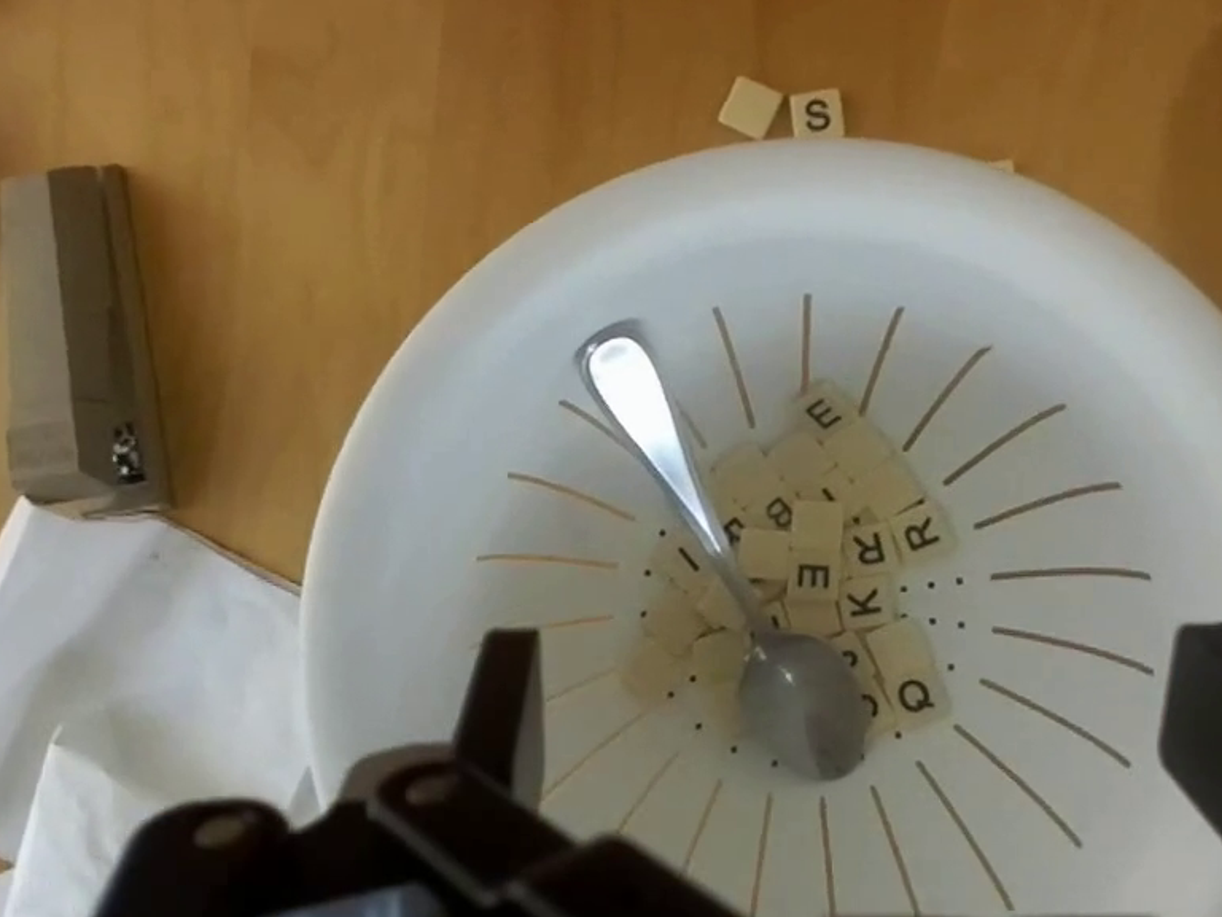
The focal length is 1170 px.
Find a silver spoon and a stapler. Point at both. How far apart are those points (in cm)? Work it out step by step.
Silver spoon: pixel (807, 710), depth: about 41.2 cm
Stapler: pixel (78, 339), depth: about 44.5 cm
Gap in the image plane: about 30.5 cm
Depth gap = 44.5 - 41.2 = 3.3 cm
Total distance = sqrt(gap in the image plane^2 + depth gap^2) = sqrt(30.5^2 + 3.3^2) = 30.7 cm
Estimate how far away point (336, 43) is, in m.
0.468
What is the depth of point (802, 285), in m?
0.356
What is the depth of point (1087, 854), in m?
0.352
